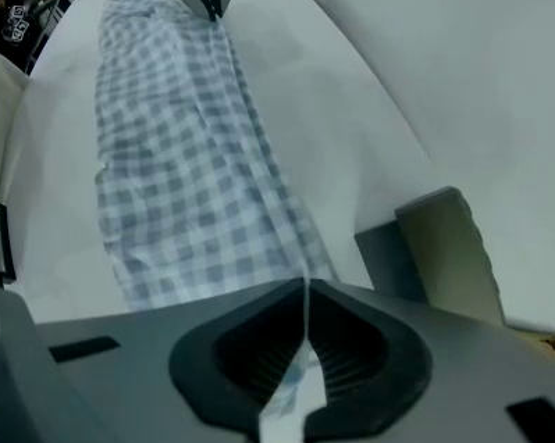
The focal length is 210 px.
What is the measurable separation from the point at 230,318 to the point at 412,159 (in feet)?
0.692

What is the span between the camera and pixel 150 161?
18.3 centimetres

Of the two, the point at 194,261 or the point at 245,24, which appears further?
the point at 245,24

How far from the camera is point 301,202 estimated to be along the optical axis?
17.9cm

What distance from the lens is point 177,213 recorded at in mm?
176

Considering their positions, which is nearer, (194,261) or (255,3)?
(194,261)

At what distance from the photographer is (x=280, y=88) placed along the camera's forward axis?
19.7 cm

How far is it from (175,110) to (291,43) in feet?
0.544

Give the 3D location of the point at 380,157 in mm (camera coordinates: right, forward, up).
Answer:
(100, 182, 61)

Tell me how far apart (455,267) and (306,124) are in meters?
0.174

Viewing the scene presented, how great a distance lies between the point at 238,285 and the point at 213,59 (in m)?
0.246

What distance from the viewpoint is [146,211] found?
174 mm

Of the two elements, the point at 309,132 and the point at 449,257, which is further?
the point at 309,132

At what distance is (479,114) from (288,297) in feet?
1.101

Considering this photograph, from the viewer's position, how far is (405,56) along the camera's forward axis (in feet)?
0.768

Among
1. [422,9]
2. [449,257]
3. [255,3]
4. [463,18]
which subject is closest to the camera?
[449,257]

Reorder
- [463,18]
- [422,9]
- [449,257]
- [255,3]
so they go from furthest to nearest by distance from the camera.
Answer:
1. [255,3]
2. [422,9]
3. [463,18]
4. [449,257]

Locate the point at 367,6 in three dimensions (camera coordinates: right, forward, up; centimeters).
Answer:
(14.6, 22.2, 36.8)

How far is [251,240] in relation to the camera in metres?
0.170

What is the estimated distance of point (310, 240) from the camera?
172mm

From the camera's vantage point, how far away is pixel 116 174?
177 millimetres

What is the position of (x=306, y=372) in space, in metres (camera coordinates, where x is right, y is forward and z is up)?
(0.021, 0.166, -0.131)

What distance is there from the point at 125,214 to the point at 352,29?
481 millimetres
